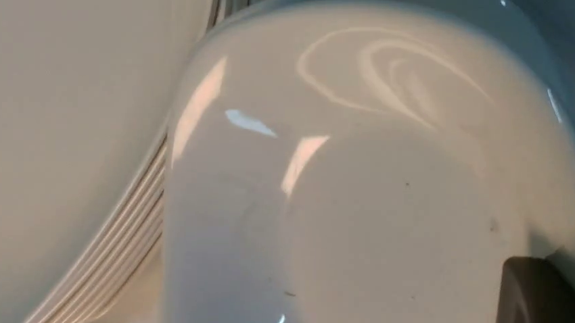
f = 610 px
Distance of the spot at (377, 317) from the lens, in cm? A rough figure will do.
Around 17 centimeters.

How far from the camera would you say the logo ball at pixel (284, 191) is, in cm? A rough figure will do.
Logo ball not visible.

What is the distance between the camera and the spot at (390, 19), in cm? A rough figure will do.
Around 14 centimeters.

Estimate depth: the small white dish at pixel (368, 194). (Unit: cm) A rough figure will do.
Around 17 centimeters.

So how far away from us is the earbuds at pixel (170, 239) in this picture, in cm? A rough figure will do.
No earbuds visible.

